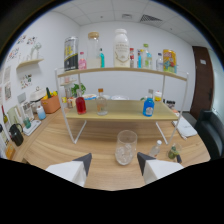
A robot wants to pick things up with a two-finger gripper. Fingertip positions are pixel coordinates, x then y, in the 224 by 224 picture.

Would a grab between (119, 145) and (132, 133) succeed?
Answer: No

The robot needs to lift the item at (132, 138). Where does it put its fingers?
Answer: [[113, 142], [139, 144]]

